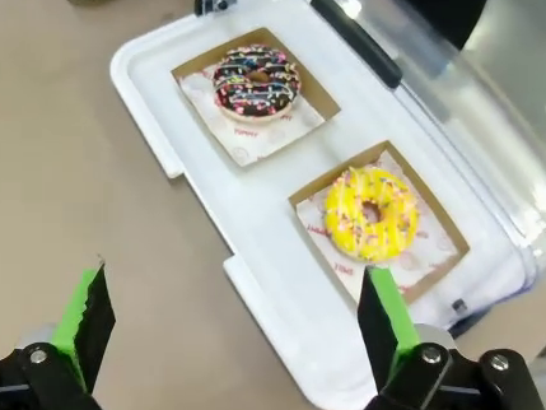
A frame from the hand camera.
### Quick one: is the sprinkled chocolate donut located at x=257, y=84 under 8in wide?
Yep

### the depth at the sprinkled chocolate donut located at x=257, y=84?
Estimated at 479mm.

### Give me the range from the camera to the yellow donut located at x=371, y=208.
I'd say 426mm.

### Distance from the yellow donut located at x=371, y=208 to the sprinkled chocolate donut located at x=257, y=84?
Around 172mm, point to point.

